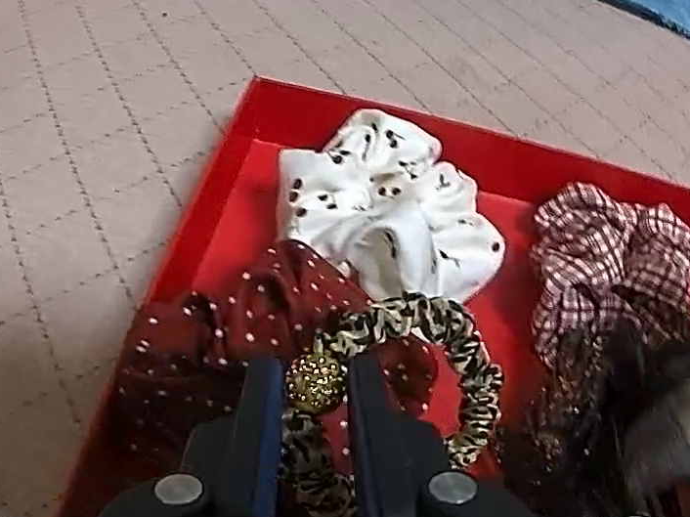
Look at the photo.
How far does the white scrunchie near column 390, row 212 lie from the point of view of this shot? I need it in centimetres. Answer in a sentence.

Relative to the camera, the white scrunchie near column 390, row 212 sits at a depth of 18.0 cm.

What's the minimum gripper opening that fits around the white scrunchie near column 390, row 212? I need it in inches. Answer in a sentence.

In reality, the white scrunchie near column 390, row 212 is 3.2 in wide.

